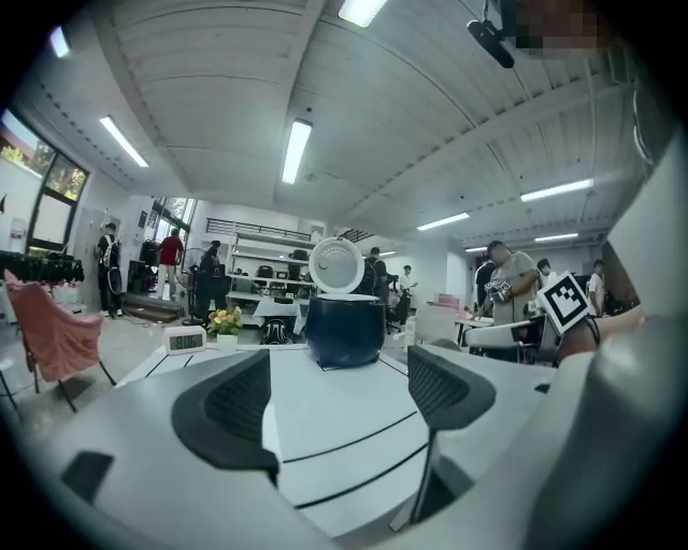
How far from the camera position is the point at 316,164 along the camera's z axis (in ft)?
7.671

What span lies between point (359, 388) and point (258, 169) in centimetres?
327.1

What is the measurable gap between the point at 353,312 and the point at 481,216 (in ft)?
14.835

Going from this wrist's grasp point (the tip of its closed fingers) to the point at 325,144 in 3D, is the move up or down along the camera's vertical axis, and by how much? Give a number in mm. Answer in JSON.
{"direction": "up", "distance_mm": 1811}

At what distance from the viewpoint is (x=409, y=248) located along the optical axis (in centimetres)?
528.5

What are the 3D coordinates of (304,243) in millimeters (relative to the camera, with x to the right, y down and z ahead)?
(-829, -624, 3479)

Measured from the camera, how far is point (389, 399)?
0.336 m

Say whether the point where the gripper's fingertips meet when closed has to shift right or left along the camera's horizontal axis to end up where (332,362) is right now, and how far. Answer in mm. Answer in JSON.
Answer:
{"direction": "left", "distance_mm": 39}

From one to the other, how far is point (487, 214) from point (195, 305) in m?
5.921

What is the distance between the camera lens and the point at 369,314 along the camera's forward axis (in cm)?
50.6

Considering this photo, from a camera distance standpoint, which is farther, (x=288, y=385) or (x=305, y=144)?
(x=305, y=144)

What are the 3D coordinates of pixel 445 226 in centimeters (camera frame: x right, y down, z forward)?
(293.6, -129.8, 407.0)

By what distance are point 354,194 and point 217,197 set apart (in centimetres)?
304.0

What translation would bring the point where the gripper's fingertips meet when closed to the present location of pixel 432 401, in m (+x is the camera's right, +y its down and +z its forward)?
(0.035, 0.008, -0.051)

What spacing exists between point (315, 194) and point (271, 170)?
110.3 cm

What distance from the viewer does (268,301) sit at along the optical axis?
2.429m

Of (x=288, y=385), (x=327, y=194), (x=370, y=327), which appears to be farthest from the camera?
(x=327, y=194)

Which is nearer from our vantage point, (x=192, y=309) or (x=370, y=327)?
(x=370, y=327)

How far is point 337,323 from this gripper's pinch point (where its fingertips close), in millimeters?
382

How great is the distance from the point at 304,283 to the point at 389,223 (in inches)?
114.89

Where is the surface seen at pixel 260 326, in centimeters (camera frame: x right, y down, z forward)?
(-125.1, 83.7, 225.9)

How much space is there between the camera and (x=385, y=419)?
26.7 centimetres

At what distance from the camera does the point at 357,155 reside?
6.793 feet

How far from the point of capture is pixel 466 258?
4850 mm

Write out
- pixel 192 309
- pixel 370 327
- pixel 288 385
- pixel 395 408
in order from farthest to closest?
pixel 192 309 > pixel 370 327 > pixel 288 385 > pixel 395 408

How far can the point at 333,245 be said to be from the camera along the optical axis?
749 mm
